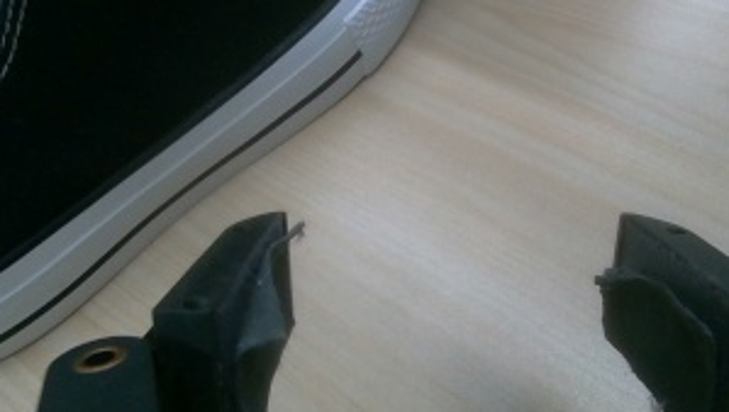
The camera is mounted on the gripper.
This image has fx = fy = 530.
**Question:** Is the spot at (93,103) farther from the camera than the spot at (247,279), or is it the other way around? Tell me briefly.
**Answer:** The farther one is the spot at (93,103).

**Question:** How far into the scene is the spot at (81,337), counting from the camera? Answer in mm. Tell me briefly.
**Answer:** Maybe 176 mm.

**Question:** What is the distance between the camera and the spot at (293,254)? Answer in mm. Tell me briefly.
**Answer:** 177 mm, roughly.

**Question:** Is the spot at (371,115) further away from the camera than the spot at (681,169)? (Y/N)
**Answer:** Y

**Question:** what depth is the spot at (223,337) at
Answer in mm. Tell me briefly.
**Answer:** About 67 mm from the camera.

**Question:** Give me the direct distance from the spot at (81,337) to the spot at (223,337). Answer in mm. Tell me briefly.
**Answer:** Around 134 mm, point to point.

